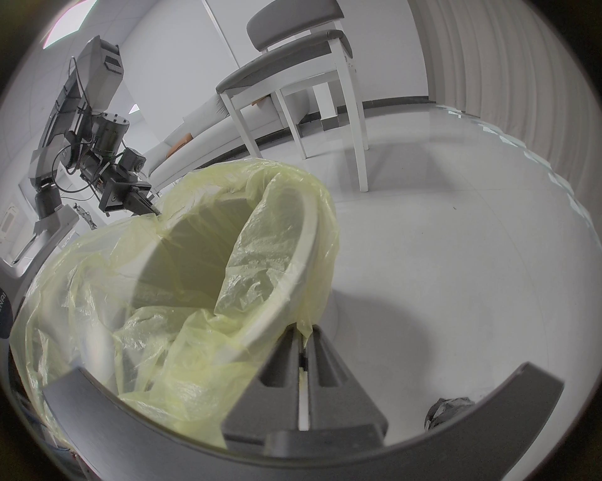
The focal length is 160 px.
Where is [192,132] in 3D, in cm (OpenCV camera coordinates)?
(-142.9, -142.8, 164.4)

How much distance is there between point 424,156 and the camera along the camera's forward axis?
20.40 inches

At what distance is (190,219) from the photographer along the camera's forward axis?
0.547ft

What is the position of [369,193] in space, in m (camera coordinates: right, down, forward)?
(0.214, -0.149, 0.474)

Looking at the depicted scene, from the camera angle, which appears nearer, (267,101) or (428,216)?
(428,216)

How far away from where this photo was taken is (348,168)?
0.616m

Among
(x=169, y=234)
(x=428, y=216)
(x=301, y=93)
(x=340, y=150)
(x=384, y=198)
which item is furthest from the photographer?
(x=301, y=93)

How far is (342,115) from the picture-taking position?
4.771ft

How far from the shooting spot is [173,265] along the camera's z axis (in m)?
0.166

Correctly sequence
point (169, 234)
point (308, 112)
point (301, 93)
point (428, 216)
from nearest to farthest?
point (169, 234) → point (428, 216) → point (301, 93) → point (308, 112)

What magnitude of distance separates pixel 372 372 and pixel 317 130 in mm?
1588

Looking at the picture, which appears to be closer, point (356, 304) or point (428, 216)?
point (356, 304)

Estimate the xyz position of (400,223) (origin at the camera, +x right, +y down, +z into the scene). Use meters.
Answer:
(0.245, -0.043, 0.360)

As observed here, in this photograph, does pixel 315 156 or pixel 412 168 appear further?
pixel 315 156

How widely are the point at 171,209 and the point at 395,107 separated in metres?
2.092

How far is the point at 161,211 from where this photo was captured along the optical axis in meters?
0.179

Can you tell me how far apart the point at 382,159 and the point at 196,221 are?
2.295 feet

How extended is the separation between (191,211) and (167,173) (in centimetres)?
230.4

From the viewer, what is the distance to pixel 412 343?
0.200 metres

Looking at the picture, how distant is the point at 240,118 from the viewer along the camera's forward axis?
1.367 ft

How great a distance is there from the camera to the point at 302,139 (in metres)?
1.166

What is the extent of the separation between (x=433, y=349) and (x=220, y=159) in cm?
216.9

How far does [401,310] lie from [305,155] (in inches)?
33.19
